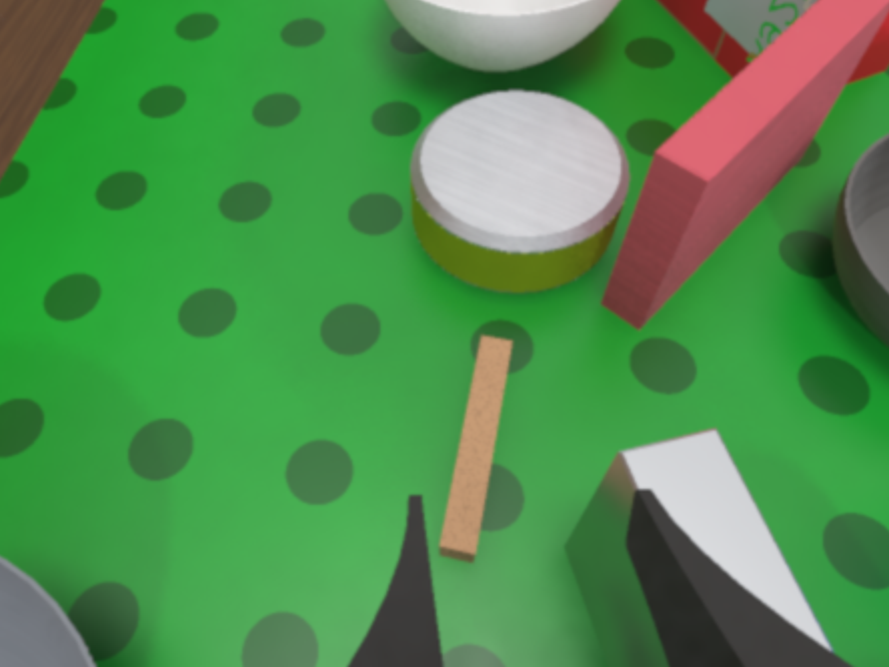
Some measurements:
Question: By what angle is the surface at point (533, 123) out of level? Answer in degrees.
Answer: 0 degrees

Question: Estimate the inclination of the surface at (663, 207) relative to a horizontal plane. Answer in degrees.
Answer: 90 degrees

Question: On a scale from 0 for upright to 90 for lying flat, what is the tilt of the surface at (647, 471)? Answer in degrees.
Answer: 90 degrees

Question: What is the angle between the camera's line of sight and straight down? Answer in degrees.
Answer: 31 degrees

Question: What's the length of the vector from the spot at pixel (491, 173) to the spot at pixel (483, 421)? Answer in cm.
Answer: 10 cm

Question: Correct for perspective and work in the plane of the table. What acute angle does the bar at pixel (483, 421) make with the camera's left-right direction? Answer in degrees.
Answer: 79 degrees

